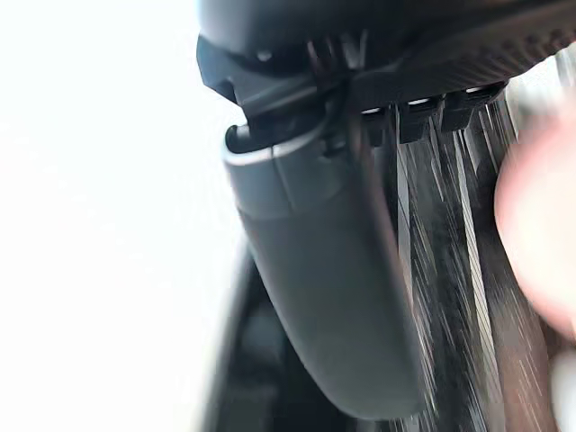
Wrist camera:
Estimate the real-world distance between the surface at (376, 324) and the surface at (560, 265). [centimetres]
15.8

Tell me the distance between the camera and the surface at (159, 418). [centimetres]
15.7

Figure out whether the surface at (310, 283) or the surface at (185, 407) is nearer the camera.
surface at (310, 283)

